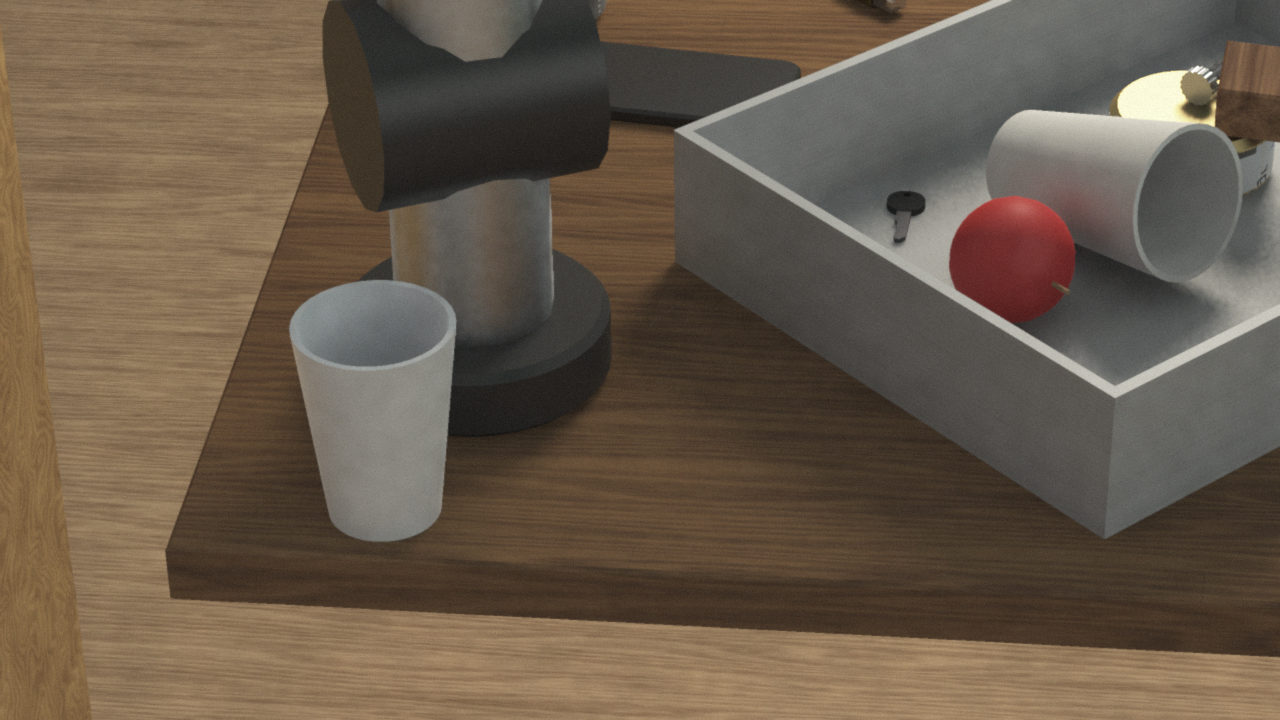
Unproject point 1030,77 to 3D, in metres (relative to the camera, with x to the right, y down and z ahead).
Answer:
(0.206, -0.149, 1.794)

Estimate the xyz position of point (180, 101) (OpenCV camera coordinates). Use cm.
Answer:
(-44.1, -24.8, 326.7)

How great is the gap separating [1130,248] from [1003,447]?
0.475 feet

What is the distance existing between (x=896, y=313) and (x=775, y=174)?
0.17 meters

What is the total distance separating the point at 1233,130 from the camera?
1.71 metres

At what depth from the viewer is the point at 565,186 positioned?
5.751ft

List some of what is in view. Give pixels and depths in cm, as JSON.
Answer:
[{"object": "bolt", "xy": [1201, 83], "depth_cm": 172.9}, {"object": "cup", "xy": [1109, 181], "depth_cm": 161.7}]

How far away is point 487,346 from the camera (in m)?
1.56

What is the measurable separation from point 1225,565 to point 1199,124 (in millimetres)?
247

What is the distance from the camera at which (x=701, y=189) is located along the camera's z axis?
64.89 inches

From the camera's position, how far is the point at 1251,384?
1514 millimetres

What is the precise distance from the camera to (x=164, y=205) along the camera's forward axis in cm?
310.5

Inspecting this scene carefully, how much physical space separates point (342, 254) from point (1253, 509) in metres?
0.48

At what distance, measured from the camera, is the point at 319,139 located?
179.7 cm

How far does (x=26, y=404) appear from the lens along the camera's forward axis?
216.3 centimetres

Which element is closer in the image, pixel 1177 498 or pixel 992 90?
pixel 1177 498

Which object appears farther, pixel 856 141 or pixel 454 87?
pixel 856 141
